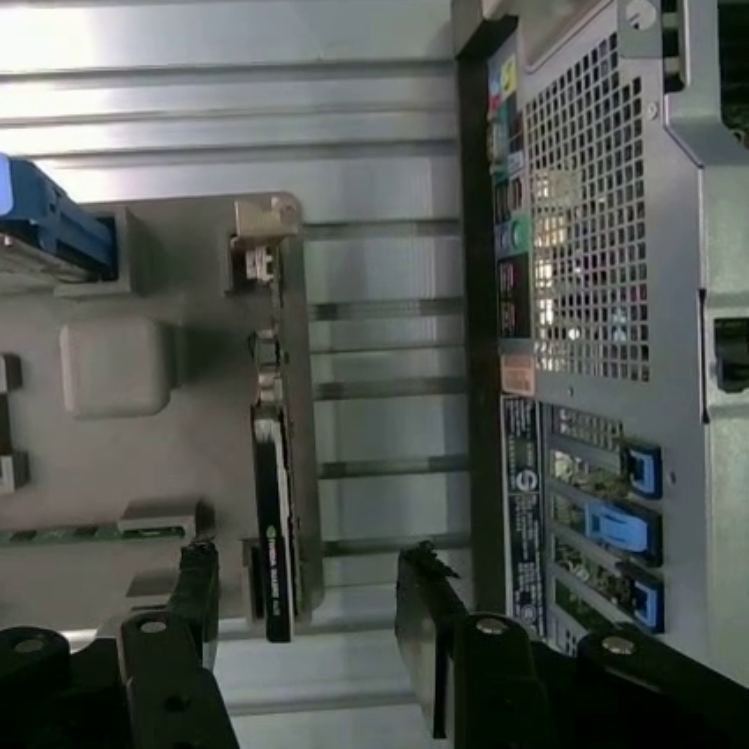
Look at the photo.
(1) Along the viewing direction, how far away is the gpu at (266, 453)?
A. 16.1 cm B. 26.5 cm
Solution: B.
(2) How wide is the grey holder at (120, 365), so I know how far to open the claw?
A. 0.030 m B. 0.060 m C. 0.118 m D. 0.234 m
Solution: A.
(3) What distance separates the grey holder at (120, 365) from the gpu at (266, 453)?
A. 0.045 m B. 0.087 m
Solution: B.
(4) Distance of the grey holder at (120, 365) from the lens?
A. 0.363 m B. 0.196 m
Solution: B.
